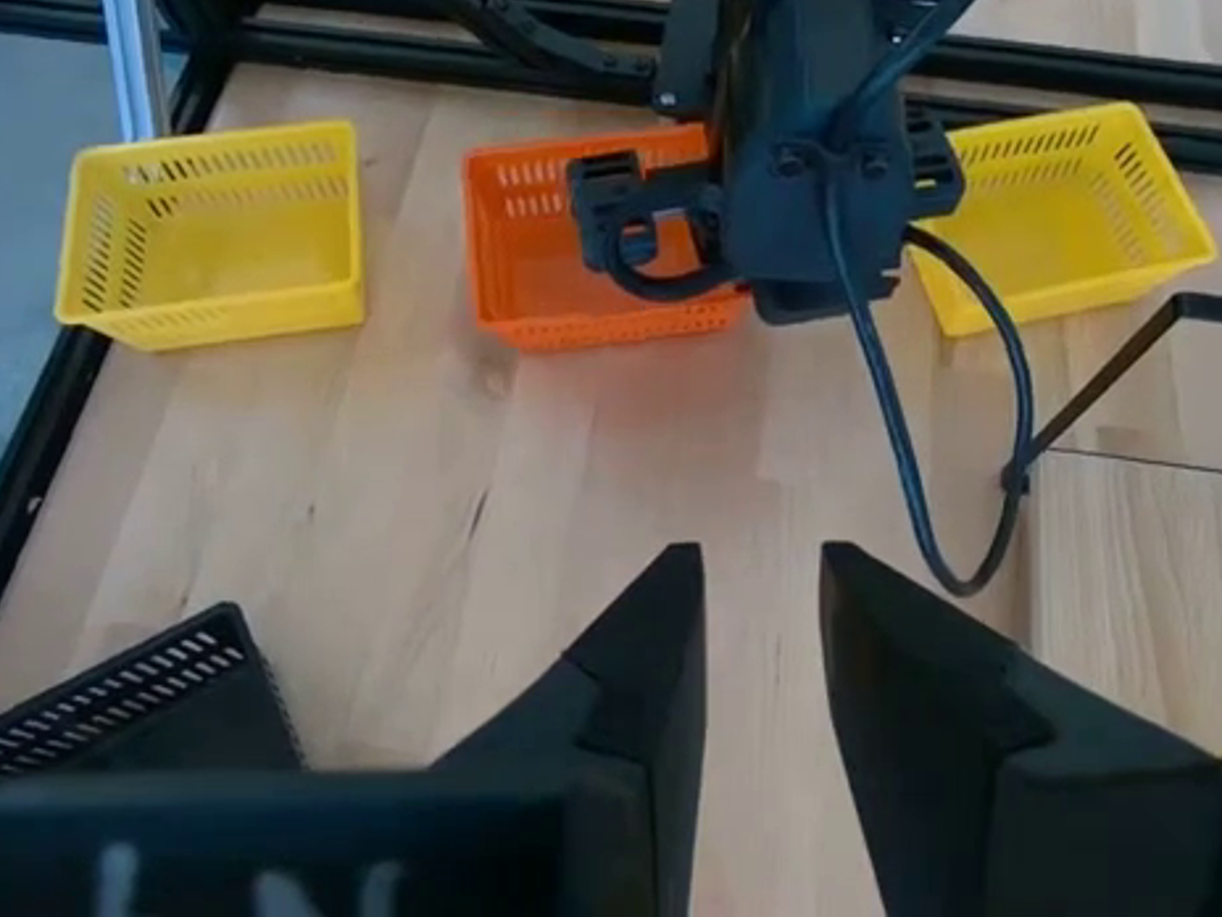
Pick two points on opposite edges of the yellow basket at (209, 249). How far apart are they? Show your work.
Real size ≈ 12.2 cm
Opposite edges: (195, 138), (218, 340)
Size in the image = √((218 − 195)² + (340 − 138)²) = 203 px
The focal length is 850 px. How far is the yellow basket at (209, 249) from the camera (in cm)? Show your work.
Depth = focal length × real size ÷ size in the image = 850 × 12.2 ÷ 203 = 51.1 cm
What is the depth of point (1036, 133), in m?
0.52
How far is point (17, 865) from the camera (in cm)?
3.4
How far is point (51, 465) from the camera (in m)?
0.46
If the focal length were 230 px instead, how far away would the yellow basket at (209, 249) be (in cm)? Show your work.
Depth = focal length × real size ÷ size in the image = 230 × 12.2 ÷ 203 = 13.8 cm
